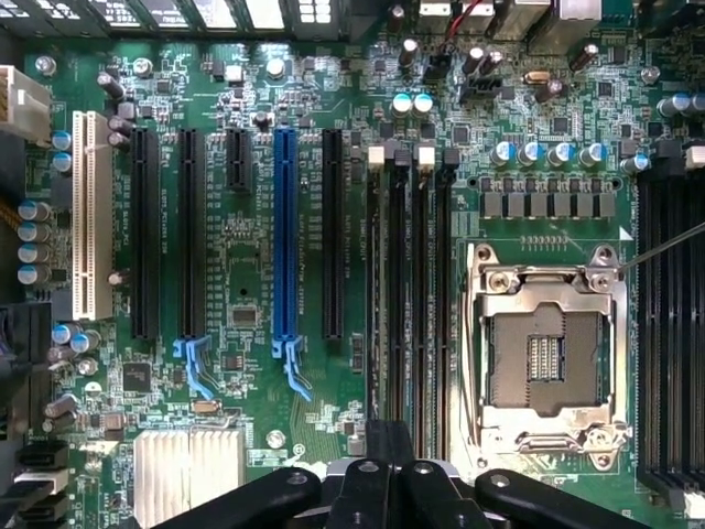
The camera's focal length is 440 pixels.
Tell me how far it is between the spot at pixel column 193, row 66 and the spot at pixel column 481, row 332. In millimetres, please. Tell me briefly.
Approximately 175 millimeters.
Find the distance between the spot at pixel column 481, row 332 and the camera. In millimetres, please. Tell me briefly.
I'd estimate 193 millimeters.
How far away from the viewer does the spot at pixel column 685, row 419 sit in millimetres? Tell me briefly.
That's 197 millimeters.
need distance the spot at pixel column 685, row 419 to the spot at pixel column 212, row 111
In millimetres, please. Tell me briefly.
About 257 millimeters apart.
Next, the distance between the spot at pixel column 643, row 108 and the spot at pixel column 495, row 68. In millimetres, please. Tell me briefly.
Looks like 72 millimeters.
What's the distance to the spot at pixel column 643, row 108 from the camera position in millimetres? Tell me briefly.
Looks like 197 millimeters.
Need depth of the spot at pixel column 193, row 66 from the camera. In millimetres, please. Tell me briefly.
Roughly 192 millimeters.
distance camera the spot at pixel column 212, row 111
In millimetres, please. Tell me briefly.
Depth: 192 millimeters.
